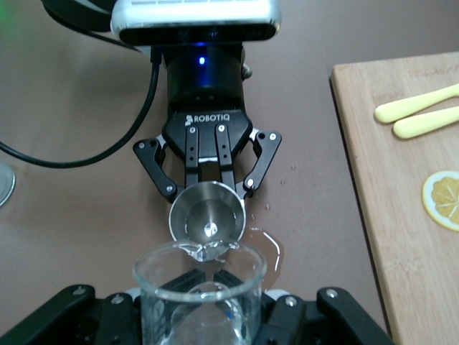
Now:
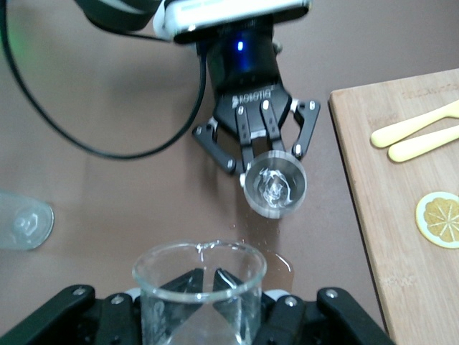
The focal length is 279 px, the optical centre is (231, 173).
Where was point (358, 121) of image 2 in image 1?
[361, 95]
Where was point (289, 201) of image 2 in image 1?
moved
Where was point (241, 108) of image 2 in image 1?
moved
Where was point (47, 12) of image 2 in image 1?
out of view
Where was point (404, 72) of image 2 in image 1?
[410, 54]
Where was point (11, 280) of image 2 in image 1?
out of view
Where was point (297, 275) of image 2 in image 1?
[287, 257]
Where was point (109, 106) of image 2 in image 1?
[93, 70]
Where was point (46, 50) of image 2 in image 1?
[31, 11]
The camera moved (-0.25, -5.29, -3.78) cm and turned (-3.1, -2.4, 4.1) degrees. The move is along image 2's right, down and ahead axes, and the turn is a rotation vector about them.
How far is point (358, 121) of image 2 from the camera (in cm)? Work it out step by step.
Same point in image 1: (361, 95)
Lens distortion: small
Corrected for the turn = (361, 95) rotated by (3.1, 2.4, -4.1) degrees = (371, 67)
Shift in y = 67 - 121 = -54 px
Pixels from centre = 67 - 173 = -106 px
Depth = (focal length × move down - pixels from centre × move ahead) / shift = (279 × (-5.29) - (-106) × (-3.78)) / (-54) = (-1475.91 - 400.68) / (-54) = -1876.59 / (-54) = 34.8 cm
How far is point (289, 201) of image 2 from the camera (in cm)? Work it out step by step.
Same point in image 1: it moved, so can't triangulate
Depth by eye ≈ 21.0 cm
